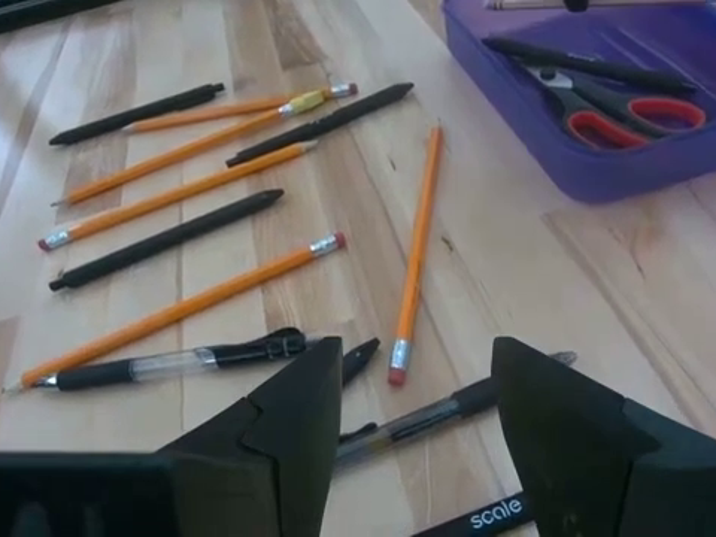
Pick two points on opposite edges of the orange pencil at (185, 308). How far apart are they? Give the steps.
Actual span: about 18.7 cm
Endpoints: (5, 390), (343, 237)
Span in the image = sqrt((343 - 5)^2 + (390 - 237)^2) = 371 px
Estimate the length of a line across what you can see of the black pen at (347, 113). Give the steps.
Actual span: about 14.2 cm
Endpoints: (229, 165), (412, 86)
Span in the image = sqrt((412 - 229)^2 + (165 - 86)^2) = 199 px
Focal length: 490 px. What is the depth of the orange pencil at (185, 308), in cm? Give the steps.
Depth = focal length * actual span / span in the image = 490 * 18.7 / 371 = 24.7 cm
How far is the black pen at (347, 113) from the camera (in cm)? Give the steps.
Depth = focal length * actual span / span in the image = 490 * 14.2 / 199 = 35.0 cm
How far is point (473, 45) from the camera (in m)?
0.318
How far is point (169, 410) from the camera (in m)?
0.219
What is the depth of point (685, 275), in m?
0.222
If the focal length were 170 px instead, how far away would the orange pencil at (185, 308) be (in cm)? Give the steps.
Depth = focal length * actual span / span in the image = 170 * 18.7 / 371 = 8.6 cm
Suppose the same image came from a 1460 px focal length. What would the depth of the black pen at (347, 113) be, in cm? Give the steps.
Depth = focal length * actual span / span in the image = 1460 * 14.2 / 199 = 104.2 cm
